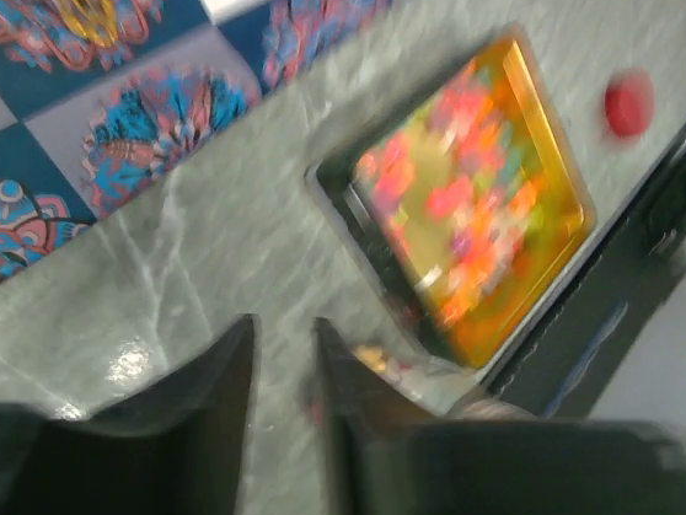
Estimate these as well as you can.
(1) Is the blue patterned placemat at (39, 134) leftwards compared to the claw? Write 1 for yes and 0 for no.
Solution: 1
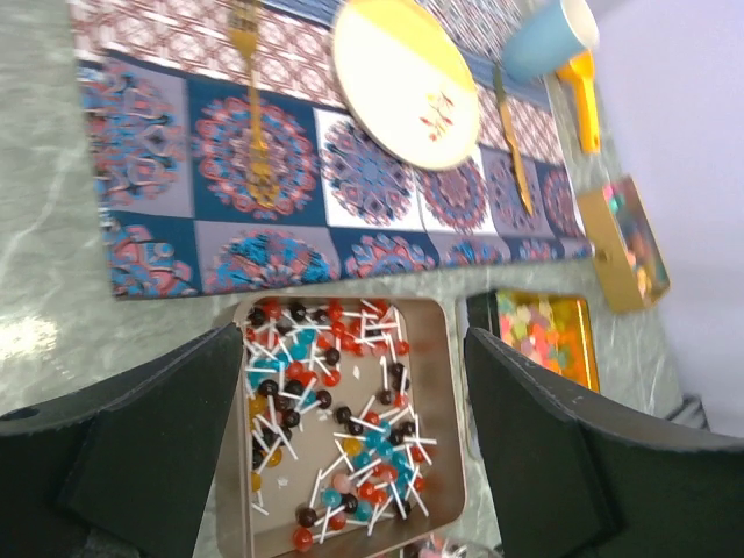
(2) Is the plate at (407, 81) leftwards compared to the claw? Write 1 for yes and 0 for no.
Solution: 0
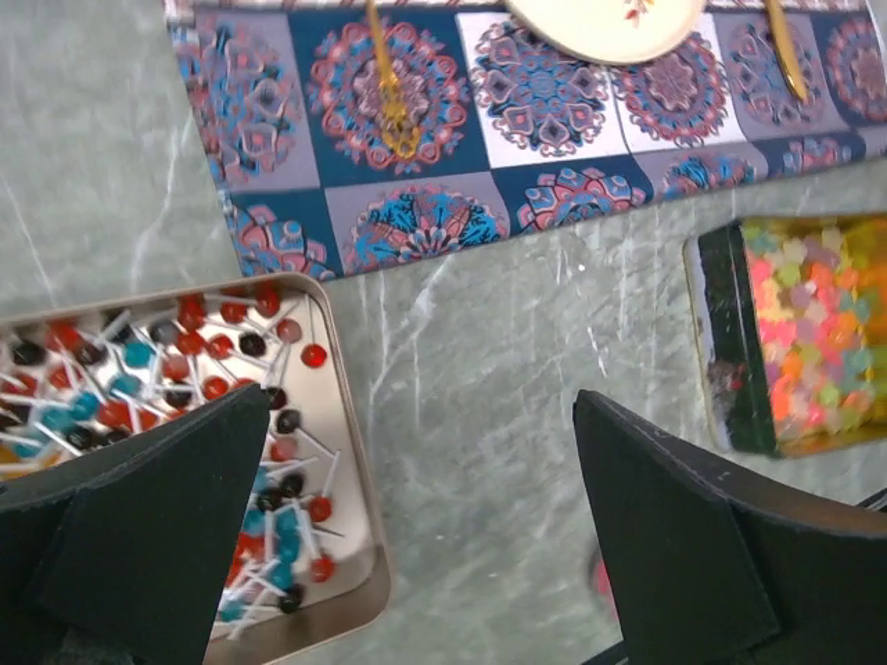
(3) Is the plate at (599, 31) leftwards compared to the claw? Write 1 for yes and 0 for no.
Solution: 0
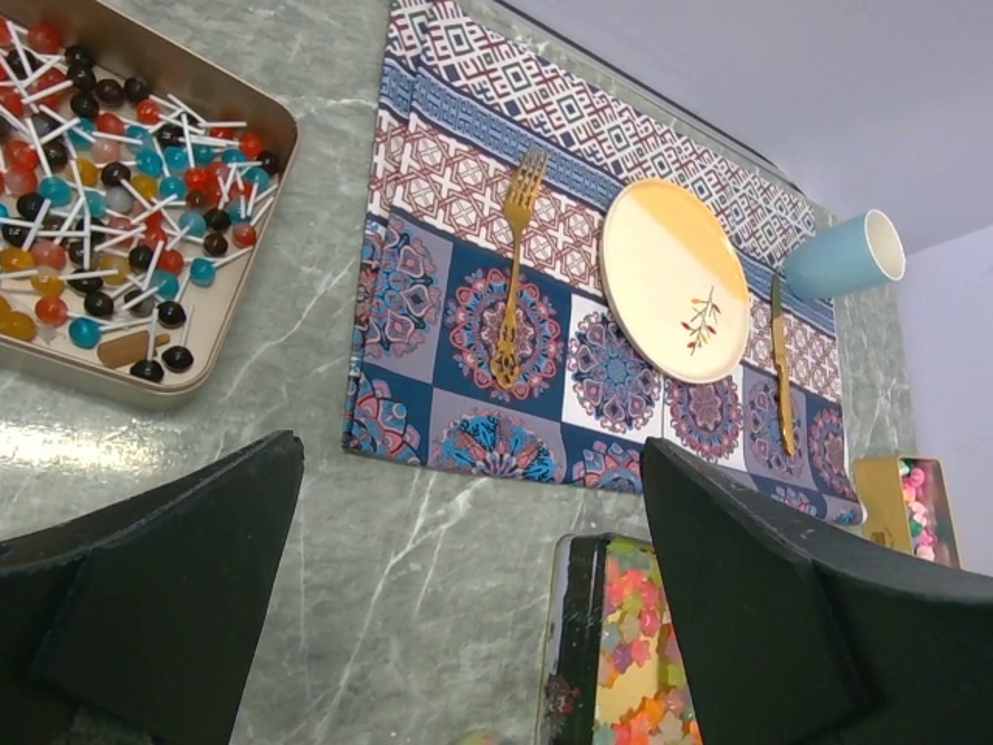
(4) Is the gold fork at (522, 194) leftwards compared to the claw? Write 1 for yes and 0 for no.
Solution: 0
